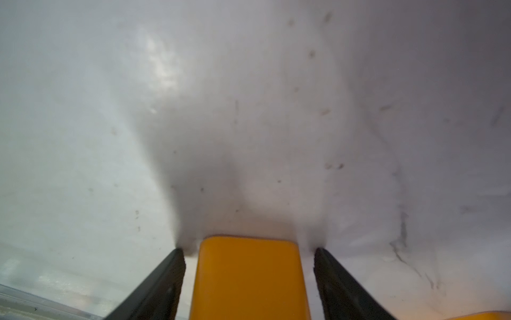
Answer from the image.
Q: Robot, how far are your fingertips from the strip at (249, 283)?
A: 2.0 cm
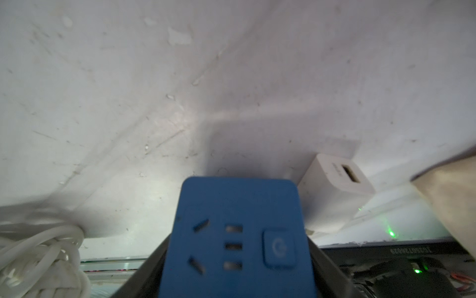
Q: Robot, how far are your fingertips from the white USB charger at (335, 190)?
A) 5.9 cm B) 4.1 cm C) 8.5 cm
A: A
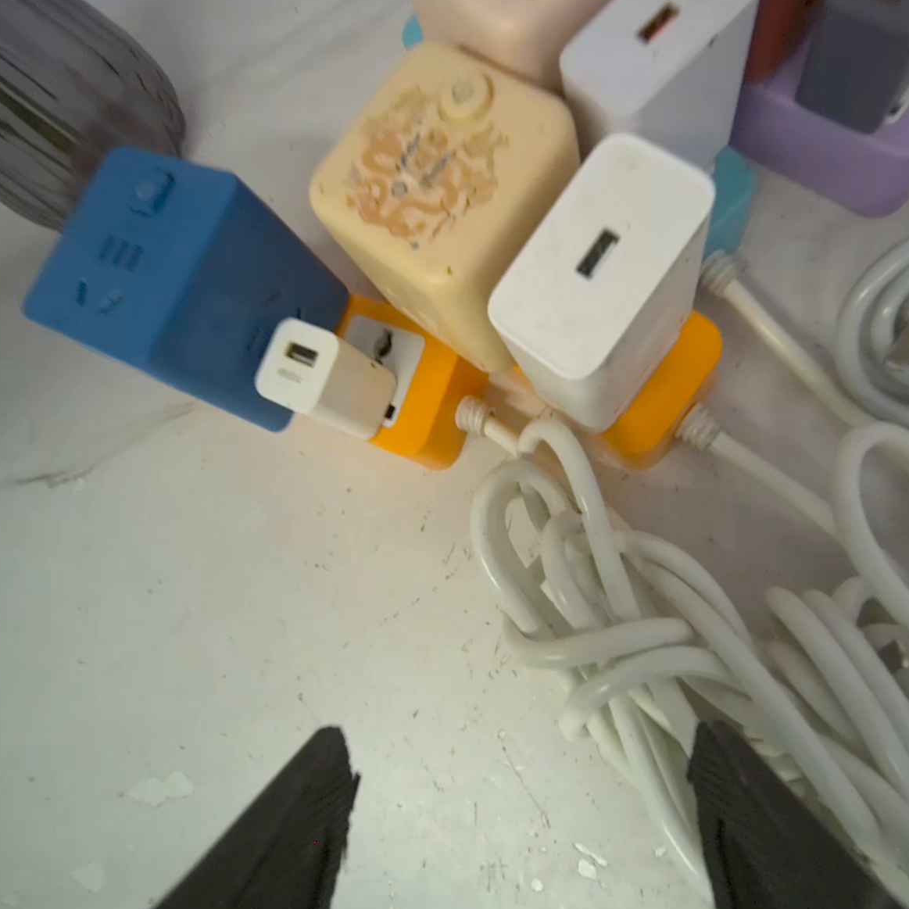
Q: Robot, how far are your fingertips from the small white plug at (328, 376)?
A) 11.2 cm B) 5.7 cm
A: A
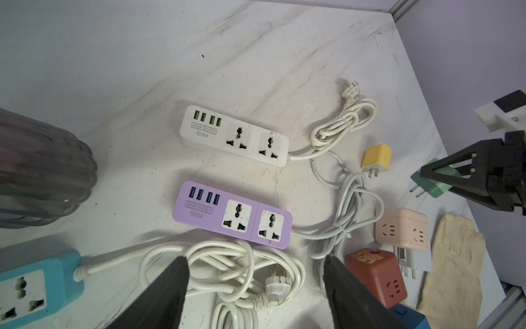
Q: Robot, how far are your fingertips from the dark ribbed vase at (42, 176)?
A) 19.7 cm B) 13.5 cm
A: A
